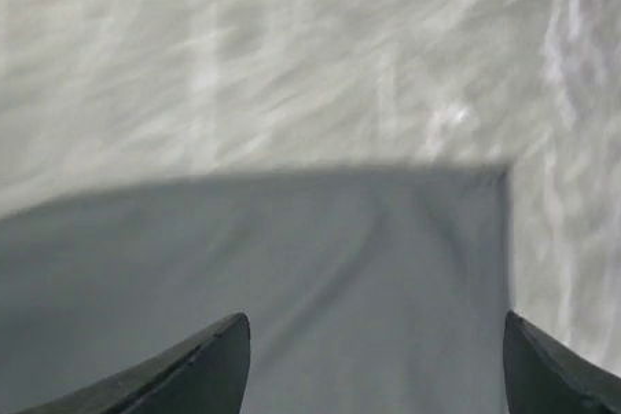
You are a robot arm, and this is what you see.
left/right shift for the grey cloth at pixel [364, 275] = Left by 1.2 cm
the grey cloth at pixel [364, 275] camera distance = 31.8 cm
